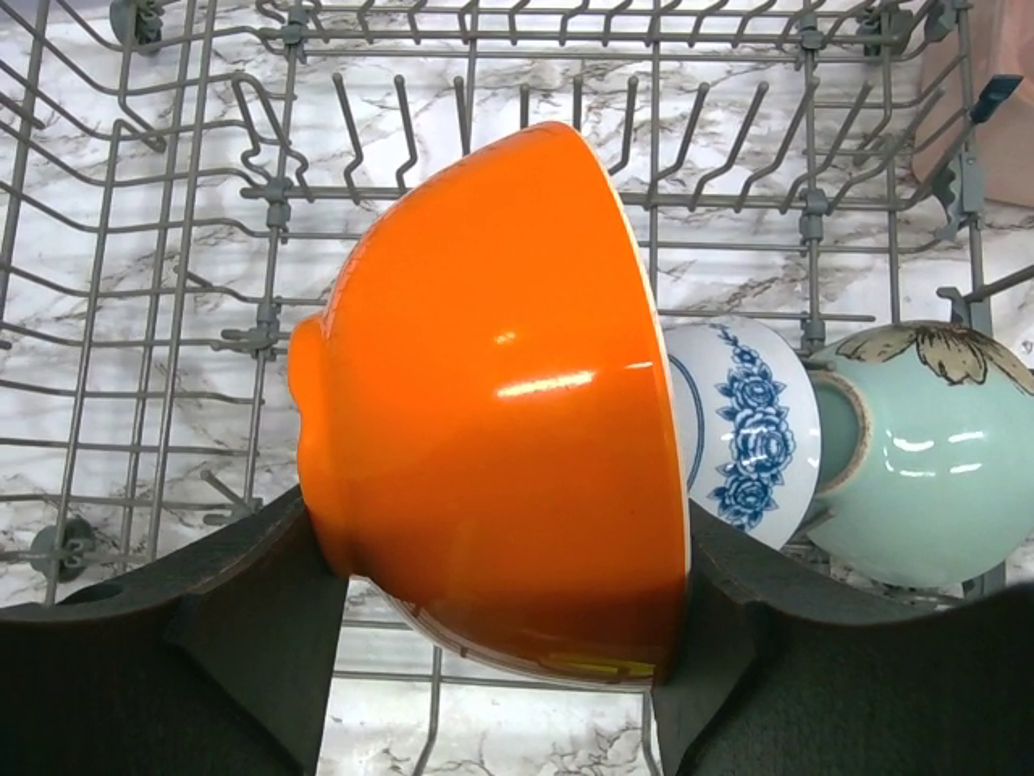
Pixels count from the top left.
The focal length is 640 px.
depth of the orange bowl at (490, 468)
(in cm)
9.6 centimetres
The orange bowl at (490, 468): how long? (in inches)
3.6 inches
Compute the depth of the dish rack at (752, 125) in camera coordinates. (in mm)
403 millimetres
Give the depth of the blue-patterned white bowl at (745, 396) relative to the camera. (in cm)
24.5 centimetres
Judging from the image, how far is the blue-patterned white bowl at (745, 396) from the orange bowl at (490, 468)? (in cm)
17.5 centimetres
